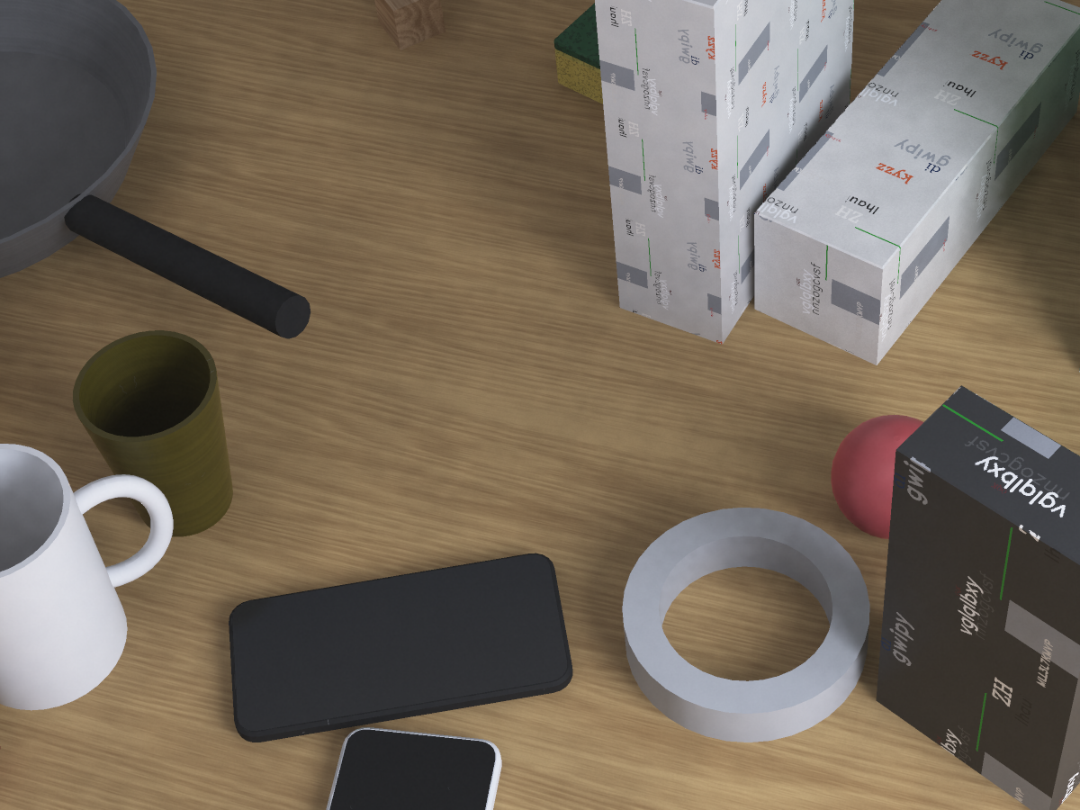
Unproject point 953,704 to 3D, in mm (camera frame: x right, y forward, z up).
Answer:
(170, 846, -123)

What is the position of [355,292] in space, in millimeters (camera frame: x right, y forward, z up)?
(-97, 1075, 59)

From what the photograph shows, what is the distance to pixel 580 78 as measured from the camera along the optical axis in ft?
3.757

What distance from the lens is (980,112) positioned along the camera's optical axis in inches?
40.11

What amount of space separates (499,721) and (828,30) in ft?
1.230

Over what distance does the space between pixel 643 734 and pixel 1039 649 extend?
7.65 inches

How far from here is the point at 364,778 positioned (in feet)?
2.895

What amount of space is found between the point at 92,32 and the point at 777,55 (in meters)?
0.440

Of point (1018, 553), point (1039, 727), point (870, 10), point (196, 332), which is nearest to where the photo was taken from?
point (1018, 553)

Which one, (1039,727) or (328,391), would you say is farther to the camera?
(328,391)

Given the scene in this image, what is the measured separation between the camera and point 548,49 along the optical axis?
3.882ft

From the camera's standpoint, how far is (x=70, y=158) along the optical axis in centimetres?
115.3

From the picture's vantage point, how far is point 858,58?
1156 mm

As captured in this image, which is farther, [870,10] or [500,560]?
[870,10]

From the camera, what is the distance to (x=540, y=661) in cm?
91.2

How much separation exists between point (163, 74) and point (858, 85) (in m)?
0.400

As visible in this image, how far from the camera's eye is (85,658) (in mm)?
917

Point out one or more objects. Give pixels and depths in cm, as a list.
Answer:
- mug [62,580]: 87.7 cm
- box [915,170]: 99.7 cm
